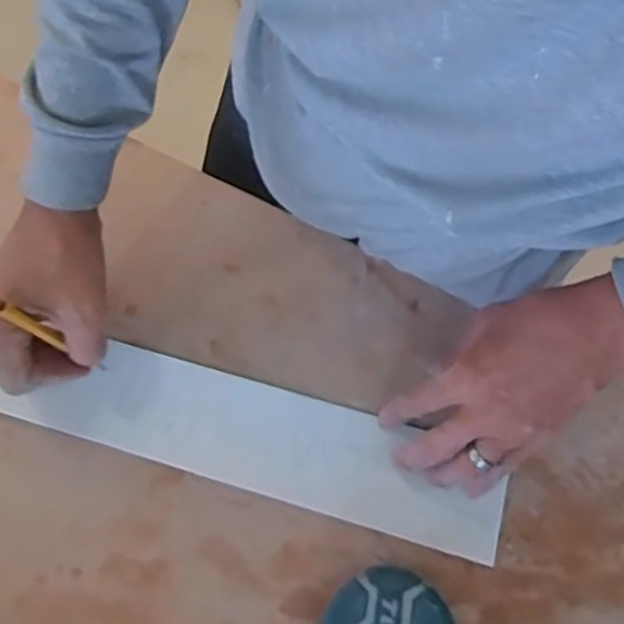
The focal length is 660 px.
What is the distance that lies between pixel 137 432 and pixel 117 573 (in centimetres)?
9.0

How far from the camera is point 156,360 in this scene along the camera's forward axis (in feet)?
1.721

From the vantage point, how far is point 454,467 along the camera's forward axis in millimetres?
434

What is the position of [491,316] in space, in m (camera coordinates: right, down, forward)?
(0.120, 0.000, 0.431)

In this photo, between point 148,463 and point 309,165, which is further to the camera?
point 148,463

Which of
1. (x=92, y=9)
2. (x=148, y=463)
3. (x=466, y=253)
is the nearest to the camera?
(x=92, y=9)

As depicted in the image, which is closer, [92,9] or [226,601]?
[92,9]

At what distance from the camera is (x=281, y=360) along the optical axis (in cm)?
52.2

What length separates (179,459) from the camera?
502mm

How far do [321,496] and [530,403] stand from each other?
0.166m

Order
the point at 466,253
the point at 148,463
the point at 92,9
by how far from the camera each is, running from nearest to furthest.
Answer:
the point at 92,9 < the point at 466,253 < the point at 148,463

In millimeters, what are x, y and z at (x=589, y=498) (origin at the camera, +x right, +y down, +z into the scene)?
(198, 128, 473)

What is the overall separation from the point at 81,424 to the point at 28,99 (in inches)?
9.25

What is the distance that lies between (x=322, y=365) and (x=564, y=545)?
0.686ft

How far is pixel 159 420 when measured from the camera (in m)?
0.512

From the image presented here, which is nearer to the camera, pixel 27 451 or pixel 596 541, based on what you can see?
pixel 596 541

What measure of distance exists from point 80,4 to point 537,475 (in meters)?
0.431

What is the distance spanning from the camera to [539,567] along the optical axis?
463mm

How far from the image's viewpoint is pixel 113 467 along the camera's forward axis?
504 mm

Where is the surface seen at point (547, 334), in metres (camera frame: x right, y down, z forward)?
(0.144, 0.011, 0.394)

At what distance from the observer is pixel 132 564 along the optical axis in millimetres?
484

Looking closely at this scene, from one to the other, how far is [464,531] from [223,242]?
28.6 centimetres

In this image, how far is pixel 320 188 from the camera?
1.541ft
